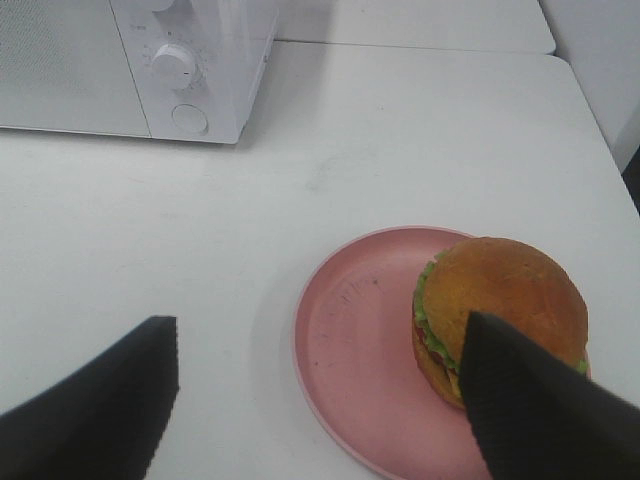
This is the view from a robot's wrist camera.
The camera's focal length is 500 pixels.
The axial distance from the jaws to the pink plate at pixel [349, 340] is 0.232 m.
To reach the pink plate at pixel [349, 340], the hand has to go right.
